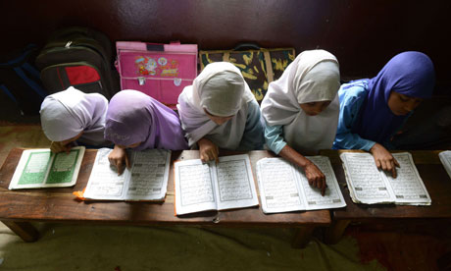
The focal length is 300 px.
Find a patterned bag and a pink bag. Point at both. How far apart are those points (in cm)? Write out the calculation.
Patterned bag: at (253, 64), depth ≈ 145.4 cm
Pink bag: at (157, 69), depth ≈ 144.0 cm
Gap across the image ≈ 46.9 cm
Depth gap = 145.4 − 144.0 = 1.4 cm
Total distance = √(gap across the image² + depth gap²) = √(46.9² + 1.4²) = 46.9 cm
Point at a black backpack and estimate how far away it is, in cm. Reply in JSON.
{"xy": [78, 62], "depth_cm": 124.3}
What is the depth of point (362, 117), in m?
1.019
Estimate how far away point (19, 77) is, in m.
1.279
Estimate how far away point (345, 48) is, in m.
1.498
